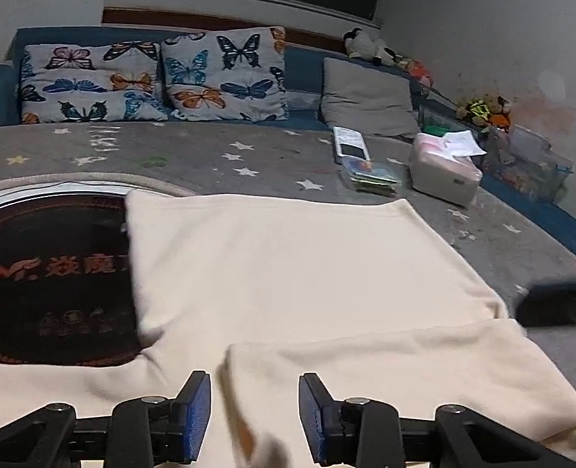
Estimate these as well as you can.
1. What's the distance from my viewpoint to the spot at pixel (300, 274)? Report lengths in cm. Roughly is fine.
31 cm
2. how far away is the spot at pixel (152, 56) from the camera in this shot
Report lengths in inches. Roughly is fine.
70 in
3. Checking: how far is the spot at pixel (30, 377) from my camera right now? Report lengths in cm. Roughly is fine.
18 cm
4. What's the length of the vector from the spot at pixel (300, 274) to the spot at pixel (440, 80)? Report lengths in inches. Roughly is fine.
108 in
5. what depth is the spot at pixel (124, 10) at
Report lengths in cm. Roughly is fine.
192 cm
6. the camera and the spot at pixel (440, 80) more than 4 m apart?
nope
